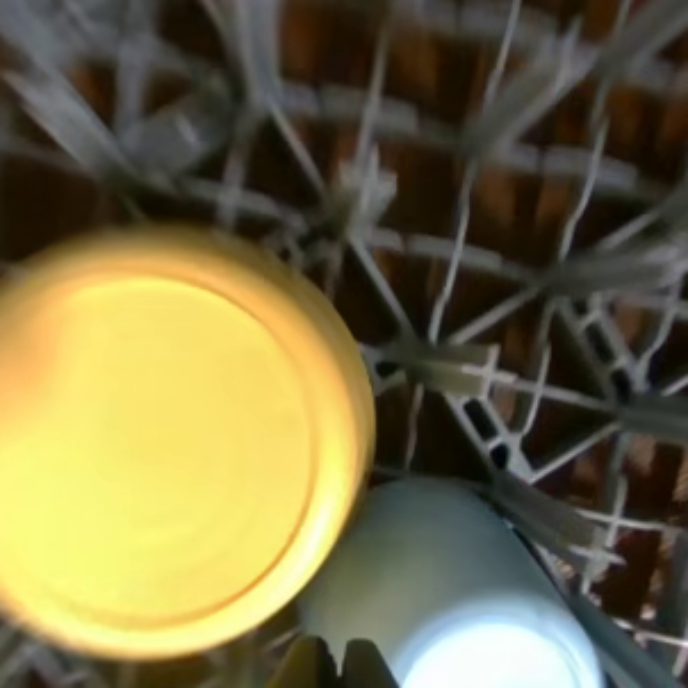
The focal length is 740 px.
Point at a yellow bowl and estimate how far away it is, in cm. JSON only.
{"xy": [146, 415], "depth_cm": 17.0}
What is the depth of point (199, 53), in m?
0.235
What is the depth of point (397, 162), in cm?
24.6
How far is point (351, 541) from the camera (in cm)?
21.1
